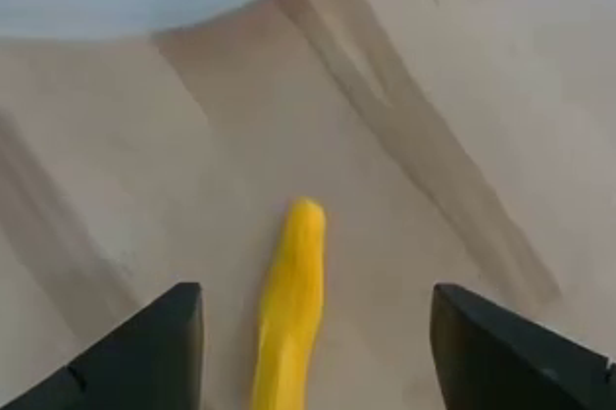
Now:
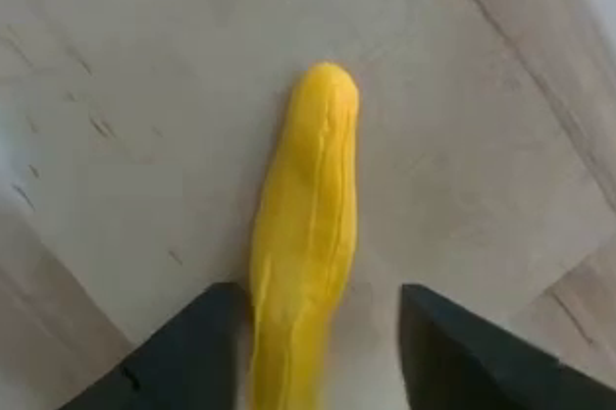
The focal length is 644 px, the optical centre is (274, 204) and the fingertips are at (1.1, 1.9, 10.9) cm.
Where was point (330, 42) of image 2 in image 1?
[310, 188]
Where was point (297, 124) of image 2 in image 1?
[288, 233]
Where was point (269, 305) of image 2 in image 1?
[267, 344]
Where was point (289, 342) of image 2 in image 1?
[279, 366]
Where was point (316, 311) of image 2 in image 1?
[298, 348]
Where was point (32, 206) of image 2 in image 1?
[132, 281]
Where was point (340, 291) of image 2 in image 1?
[312, 336]
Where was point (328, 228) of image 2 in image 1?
[304, 295]
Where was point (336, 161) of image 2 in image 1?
[309, 255]
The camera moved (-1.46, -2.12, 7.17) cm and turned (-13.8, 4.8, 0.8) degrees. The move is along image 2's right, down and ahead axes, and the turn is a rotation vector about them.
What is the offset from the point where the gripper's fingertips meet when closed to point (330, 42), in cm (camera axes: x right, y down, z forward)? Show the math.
In image 1: (310, 188)
Lens distortion: small
Without the rotation = (310, 188) rotated by (13.8, -4.8, -0.8) degrees = (255, 29)
Parallax in x = 255 - 330 = -75 px
Pixels from centre = 255 - 274 = -19 px
Depth = (focal length × move right - pixels from centre × move ahead) / parallax = (644 × (-1.46) - (-19) × 7.17) / (-75) = (-940.24 - (-136.23)) / (-75) = -804.01 / (-75) = 10.7 cm
Right of the camera = (x - centre x) × depth / focal length = (330 - 274) × 10.7 / 644 = 0.9 cm
Down from the camera = (y - centre y) × depth / focal length = (42 - 204) × 10.7 / 644 = -2.7 cm
Offset = (right, down, depth) - fingertips = (0.9, -2.7, 10.7) - (1.1, 1.9, 10.9) = (-0.2, -4.6, -0.2) cm
Between the fingers? no
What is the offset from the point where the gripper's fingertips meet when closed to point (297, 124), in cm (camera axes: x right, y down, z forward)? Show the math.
In image 1: (288, 233)
Lens distortion: small
Without the rotation = (288, 233) rotated by (13.8, -4.8, -0.8) degrees = (233, 76)
Parallax in x = 233 - 297 = -64 px
Pixels from centre = 233 - 274 = -41 px
Depth = (focal length × move right - pixels from centre × move ahead) / parallax = (644 × (-1.46) - (-41) × 7.17) / (-64) = (-940.24 - (-293.97)) / (-64) = -646.27 / (-64) = 10.1 cm
Right of the camera = (x - centre x) × depth / focal length = (297 - 274) × 10.1 / 644 = 0.4 cm
Down from the camera = (y - centre y) × depth / focal length = (124 - 204) × 10.1 / 644 = -1.3 cm
Offset = (right, down, depth) - fingertips = (0.4, -1.3, 10.1) - (1.1, 1.9, 10.9) = (-0.7, -3.2, -0.8) cm
Between the fingers? no
